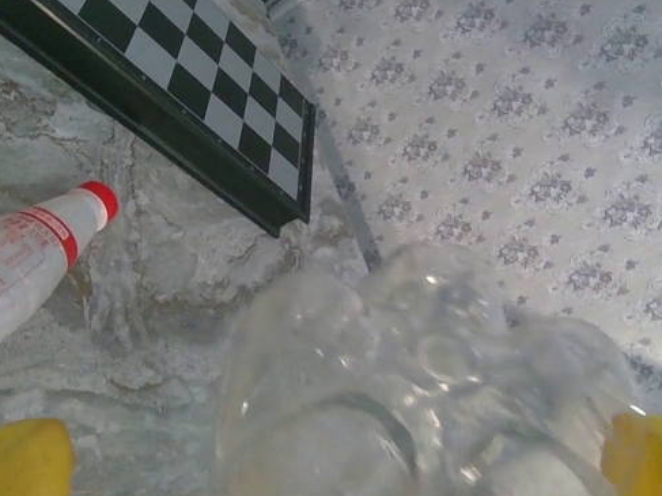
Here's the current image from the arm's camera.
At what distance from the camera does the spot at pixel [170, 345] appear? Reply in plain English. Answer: The distance between the camera and the spot at pixel [170, 345] comes out to 15.1 in.
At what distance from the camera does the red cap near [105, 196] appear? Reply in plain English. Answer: The red cap near [105, 196] appears at a camera distance of 13.6 in.
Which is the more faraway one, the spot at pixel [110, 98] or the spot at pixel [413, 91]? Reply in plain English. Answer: Checking the spot at pixel [110, 98] against the spot at pixel [413, 91], the farther from the camera turns out to be the spot at pixel [413, 91].
